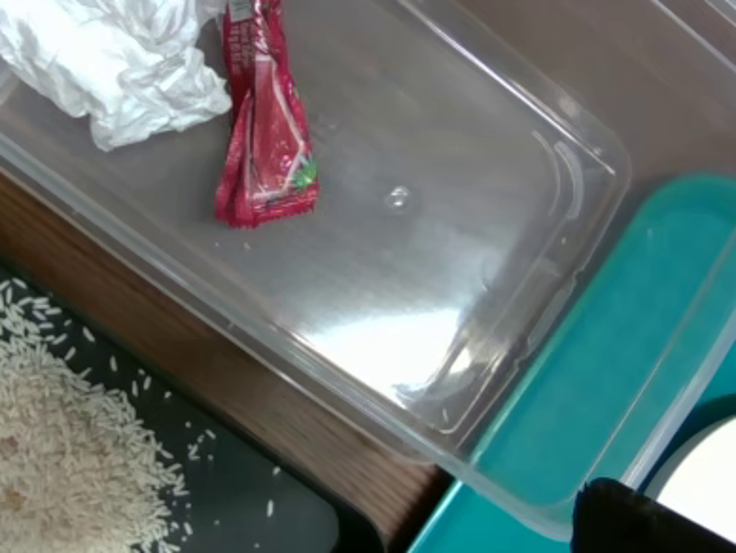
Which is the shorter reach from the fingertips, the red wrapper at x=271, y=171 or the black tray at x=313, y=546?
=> the red wrapper
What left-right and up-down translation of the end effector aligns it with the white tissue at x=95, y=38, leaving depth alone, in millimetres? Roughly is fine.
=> 68 mm left; 55 mm up
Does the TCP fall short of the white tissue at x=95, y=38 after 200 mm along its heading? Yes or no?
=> no
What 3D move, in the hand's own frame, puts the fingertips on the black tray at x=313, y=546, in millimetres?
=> 13 mm right; 157 mm down; 128 mm forward
